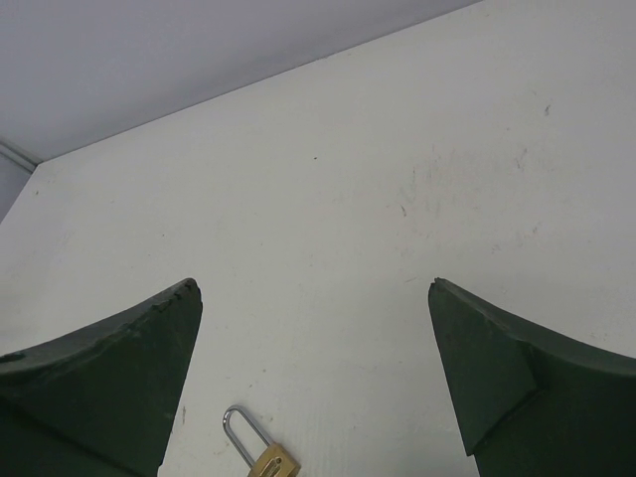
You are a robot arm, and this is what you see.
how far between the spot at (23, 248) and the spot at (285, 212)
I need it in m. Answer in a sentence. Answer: The spot at (285, 212) lies at a distance from the spot at (23, 248) of about 0.526 metres.
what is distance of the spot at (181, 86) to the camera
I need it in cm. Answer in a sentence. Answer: In this image, the depth of the spot at (181, 86) is roughly 64.3 centimetres.
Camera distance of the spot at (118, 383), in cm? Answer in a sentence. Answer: The spot at (118, 383) is at a depth of 8.8 centimetres.
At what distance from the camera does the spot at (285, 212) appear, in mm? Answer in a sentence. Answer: The spot at (285, 212) has a depth from the camera of 412 millimetres.
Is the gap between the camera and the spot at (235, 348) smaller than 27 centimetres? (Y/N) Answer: N
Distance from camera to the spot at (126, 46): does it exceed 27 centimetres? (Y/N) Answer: Y
